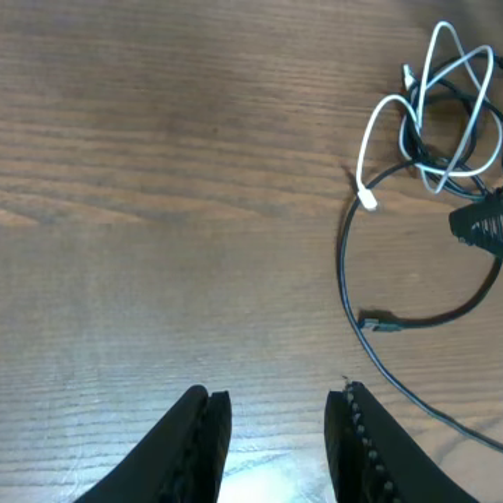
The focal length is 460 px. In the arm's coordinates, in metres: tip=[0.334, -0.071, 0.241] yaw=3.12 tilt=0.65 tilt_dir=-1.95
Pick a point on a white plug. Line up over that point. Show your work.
White plug: at (366, 197)
Where the gripper would land: (189, 343)
Gap right in the picture: about 0.138 m
Gap up in the picture: about 0.118 m
Picture right, in the arm's axes = (cos(yaw), sin(yaw)) = (cos(3.12), sin(3.12)) = (-1.000, 0.022)
Picture up, in the arm's axes = (-sin(yaw), cos(yaw)) = (-0.022, -1.000)
Move = gap right * picture right + gap up * picture up = 0.138 * (-1.000, 0.022) + 0.118 * (-0.022, -1.000) = (-0.141, -0.115) m
Goal = tip + move = (0.334, -0.071) + (-0.141, -0.115) = (0.193, -0.186) m
Distance to move = sqrt((-0.141)^2 + (-0.115)^2) = 0.182 m
Lined up before the move (within 0.02 m)? 0.182 >= 0.02, so no
